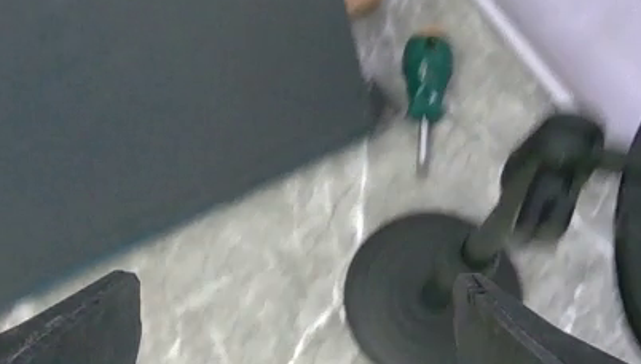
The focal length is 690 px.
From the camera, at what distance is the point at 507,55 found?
486 mm

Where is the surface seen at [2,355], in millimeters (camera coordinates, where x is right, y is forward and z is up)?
(-45, 96, -24)

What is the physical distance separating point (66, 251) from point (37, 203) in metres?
0.04

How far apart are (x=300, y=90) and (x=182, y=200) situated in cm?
10.0

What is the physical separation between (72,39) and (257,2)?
9.3cm

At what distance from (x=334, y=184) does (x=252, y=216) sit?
5.8cm

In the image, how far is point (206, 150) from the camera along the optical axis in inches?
16.02

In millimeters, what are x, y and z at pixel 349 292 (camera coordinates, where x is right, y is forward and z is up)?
(18, 427, -69)

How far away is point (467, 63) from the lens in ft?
1.59

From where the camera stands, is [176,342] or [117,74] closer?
[117,74]

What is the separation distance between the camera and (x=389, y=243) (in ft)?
1.42

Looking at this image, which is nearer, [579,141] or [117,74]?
[579,141]

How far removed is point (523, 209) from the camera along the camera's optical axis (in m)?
0.18

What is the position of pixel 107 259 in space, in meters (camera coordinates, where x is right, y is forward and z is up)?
(-0.138, 0.445, -0.050)

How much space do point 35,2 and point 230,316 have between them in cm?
21.7

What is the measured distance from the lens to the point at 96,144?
374 mm

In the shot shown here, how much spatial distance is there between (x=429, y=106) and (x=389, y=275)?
11.3cm

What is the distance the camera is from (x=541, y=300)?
43.3 centimetres

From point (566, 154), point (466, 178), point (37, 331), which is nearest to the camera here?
point (37, 331)

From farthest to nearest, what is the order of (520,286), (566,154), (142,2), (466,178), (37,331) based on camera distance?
(466,178), (520,286), (142,2), (566,154), (37,331)

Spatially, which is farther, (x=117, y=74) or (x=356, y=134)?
(x=356, y=134)

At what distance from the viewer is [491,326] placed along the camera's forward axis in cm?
11.2

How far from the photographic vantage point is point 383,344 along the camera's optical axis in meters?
0.41
